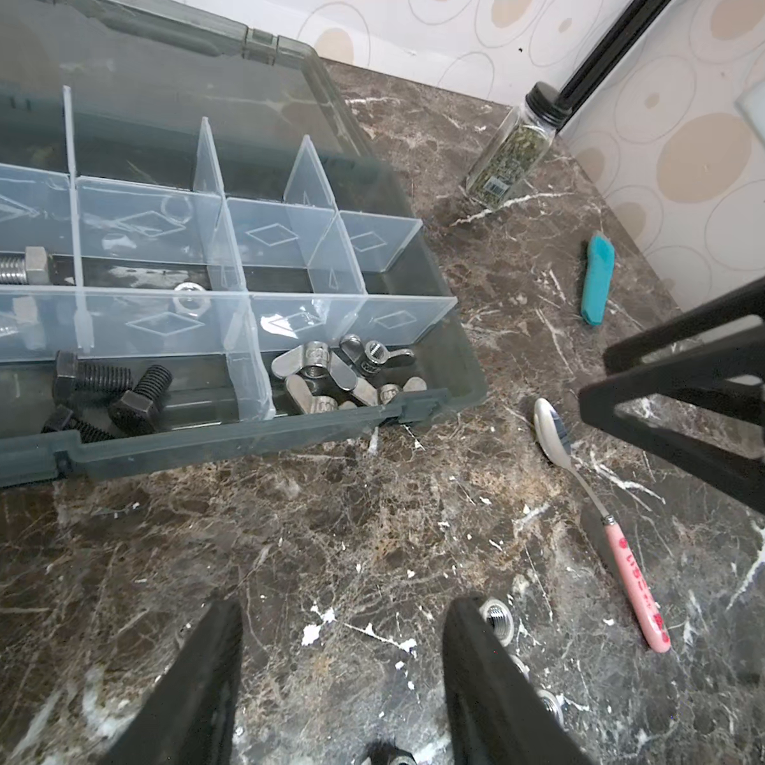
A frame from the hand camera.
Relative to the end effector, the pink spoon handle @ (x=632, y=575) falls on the right.
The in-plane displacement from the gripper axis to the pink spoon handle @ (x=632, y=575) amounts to 20.9 centimetres right and 16.2 centimetres down.
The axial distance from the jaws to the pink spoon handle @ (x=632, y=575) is 14.9 centimetres.
